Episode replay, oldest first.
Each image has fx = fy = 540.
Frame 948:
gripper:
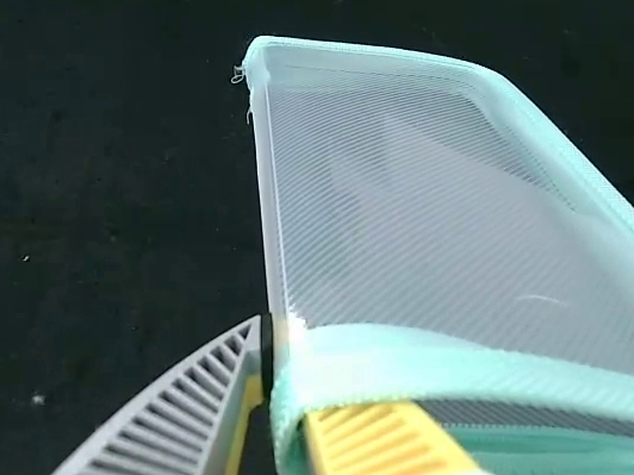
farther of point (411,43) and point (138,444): point (411,43)
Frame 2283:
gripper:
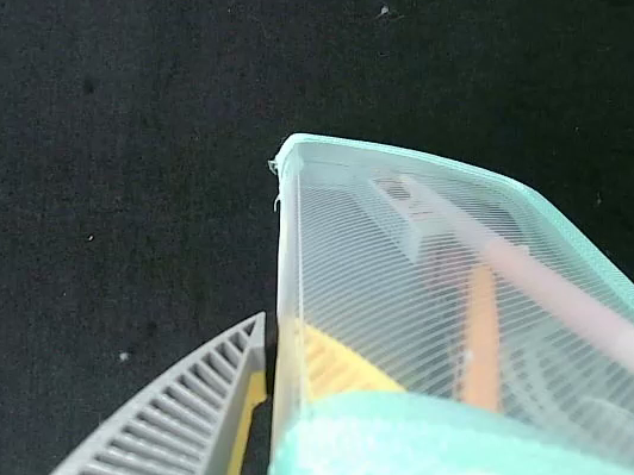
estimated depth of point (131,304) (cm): 20
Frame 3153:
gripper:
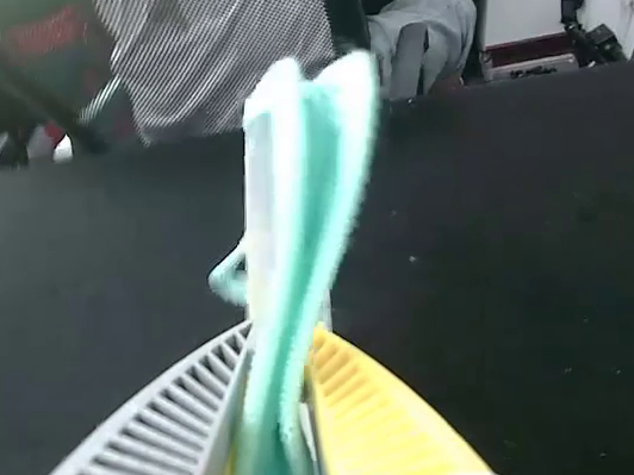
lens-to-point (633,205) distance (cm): 38
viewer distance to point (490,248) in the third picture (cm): 37
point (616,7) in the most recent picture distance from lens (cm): 136
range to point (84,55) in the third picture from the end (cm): 27
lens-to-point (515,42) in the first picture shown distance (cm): 30
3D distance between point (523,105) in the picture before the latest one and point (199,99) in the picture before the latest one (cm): 12
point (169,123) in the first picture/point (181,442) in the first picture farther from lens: point (169,123) in the first picture
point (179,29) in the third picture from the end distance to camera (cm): 28
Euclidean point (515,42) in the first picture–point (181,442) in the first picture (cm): 29
